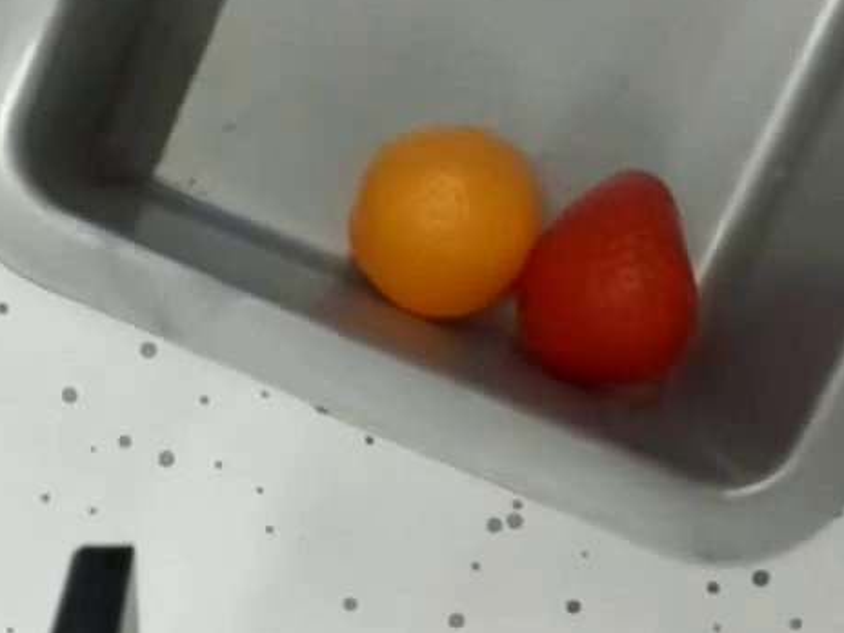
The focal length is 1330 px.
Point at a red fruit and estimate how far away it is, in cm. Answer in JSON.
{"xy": [608, 279], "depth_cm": 25.8}
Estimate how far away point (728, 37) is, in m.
0.281
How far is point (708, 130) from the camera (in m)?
0.284
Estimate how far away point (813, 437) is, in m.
0.236
